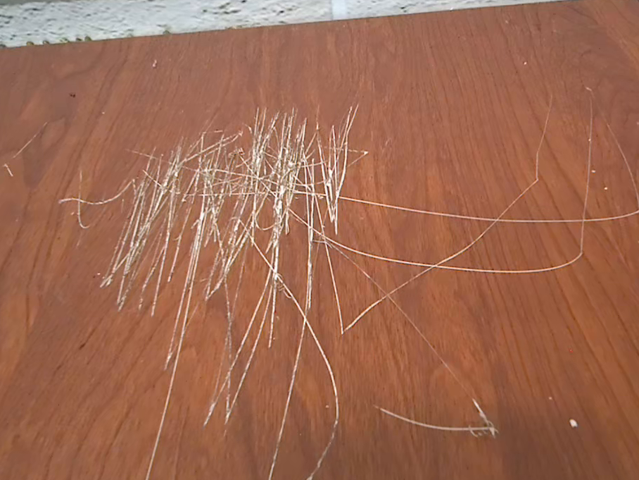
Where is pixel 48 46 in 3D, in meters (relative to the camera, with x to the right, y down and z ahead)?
(-0.197, -0.133, 0.404)

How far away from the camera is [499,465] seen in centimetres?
15.4

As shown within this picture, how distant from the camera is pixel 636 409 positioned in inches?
6.22

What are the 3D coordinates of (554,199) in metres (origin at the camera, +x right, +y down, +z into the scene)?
(0.123, -0.020, 0.234)

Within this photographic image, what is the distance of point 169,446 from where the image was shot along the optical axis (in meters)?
0.181

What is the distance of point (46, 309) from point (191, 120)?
136mm

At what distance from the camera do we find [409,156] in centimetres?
26.8

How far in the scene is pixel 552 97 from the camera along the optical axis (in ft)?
0.951

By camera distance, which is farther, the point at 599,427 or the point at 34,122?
the point at 34,122

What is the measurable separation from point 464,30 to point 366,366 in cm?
27.1

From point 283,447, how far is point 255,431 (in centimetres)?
1.3

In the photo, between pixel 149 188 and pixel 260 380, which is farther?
pixel 149 188

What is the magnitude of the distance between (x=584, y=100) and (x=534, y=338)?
0.577 feet

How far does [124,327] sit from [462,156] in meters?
0.189

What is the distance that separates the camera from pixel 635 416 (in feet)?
0.512

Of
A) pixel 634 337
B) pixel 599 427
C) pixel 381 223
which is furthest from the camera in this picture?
pixel 381 223

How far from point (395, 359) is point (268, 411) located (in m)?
0.053

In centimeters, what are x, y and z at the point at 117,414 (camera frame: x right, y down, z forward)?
(-7.6, 6.4, 19.2)

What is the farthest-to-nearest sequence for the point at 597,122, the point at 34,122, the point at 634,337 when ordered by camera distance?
1. the point at 34,122
2. the point at 597,122
3. the point at 634,337

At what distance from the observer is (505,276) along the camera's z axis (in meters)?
0.207

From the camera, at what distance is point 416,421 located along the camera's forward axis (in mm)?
169

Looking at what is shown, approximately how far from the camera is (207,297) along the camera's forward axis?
223 millimetres

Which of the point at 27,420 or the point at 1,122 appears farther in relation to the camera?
the point at 1,122
